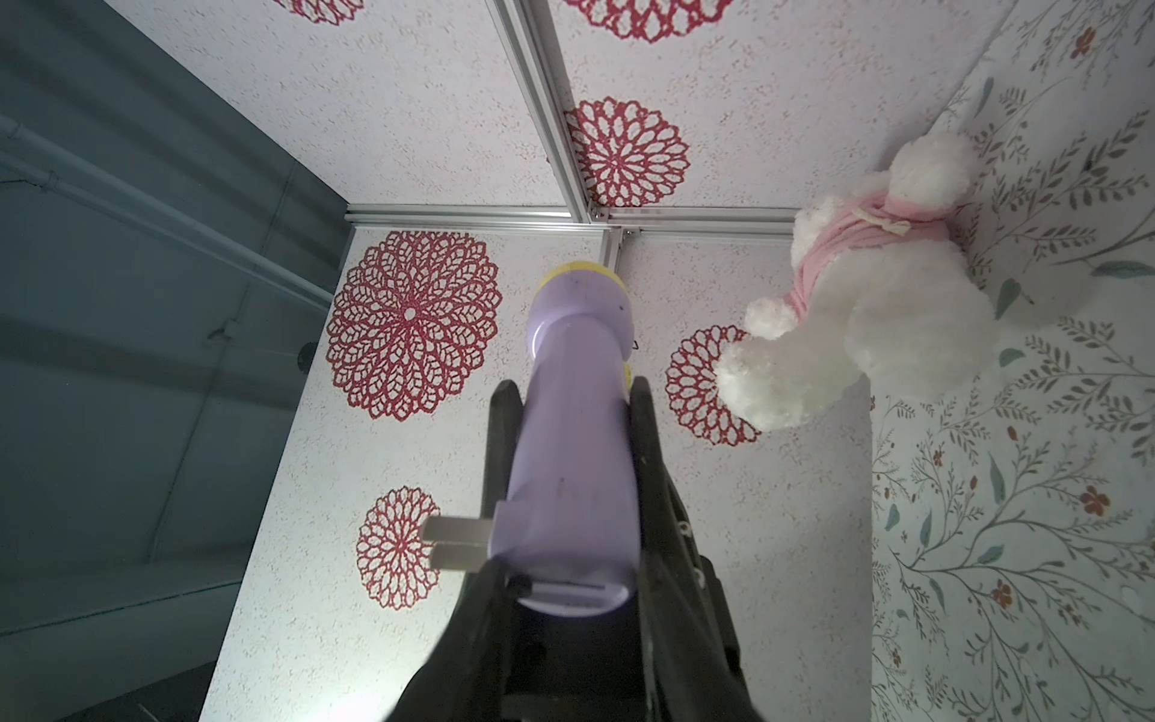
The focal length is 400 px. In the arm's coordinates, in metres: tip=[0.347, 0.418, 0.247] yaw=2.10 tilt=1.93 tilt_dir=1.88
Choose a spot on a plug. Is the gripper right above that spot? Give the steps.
Plug: at (453, 544)
Going straight down, the gripper lands at: (583, 586)
Offset right in the image: about -0.004 m
Offset up in the image: about -0.005 m (measured in the arm's xy plane; from this camera angle, the point appears above the landing spot)
Image right, in the arm's axes = (cos(yaw), sin(yaw)) = (cos(2.10), sin(2.10)) = (-0.505, 0.863)
Image up, in the arm's axes = (-sin(yaw), cos(yaw)) = (-0.863, -0.505)
Move = offset right * image right + offset up * image up = -0.004 * (-0.505, 0.863) + (-0.005) * (-0.863, -0.505) = (0.006, -0.001) m
Goal = tip + move = (0.347, 0.418) + (0.006, -0.001) = (0.353, 0.417) m
Distance to move = sqrt(0.006^2 + (-0.001)^2) = 0.006 m
Lined up (within 0.02 m)? 0.006 < 0.02, so yes
